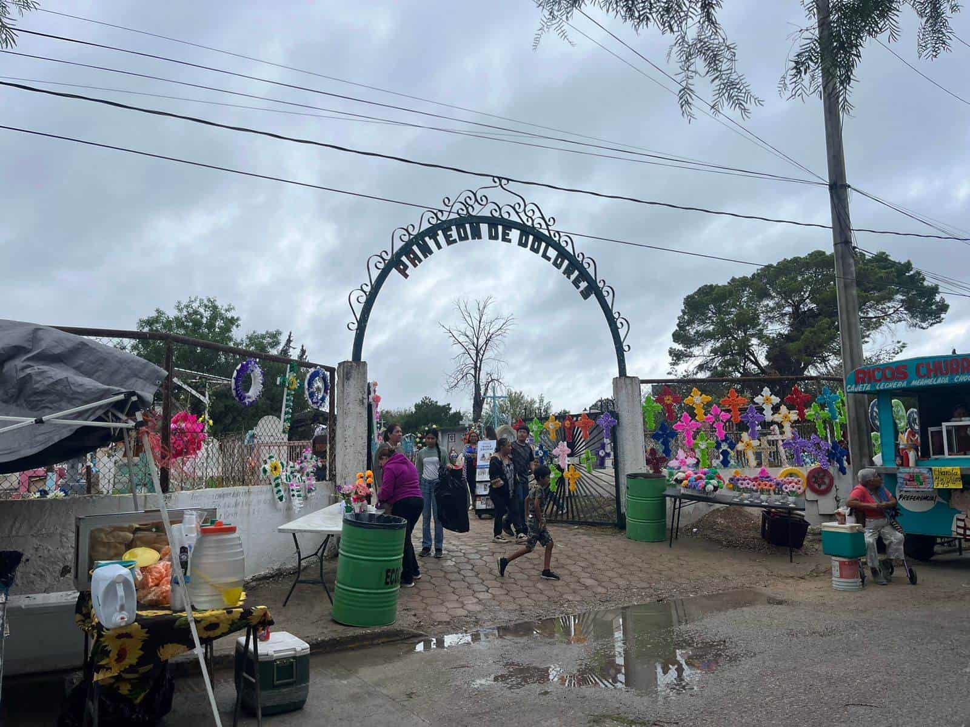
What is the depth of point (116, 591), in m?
3.90
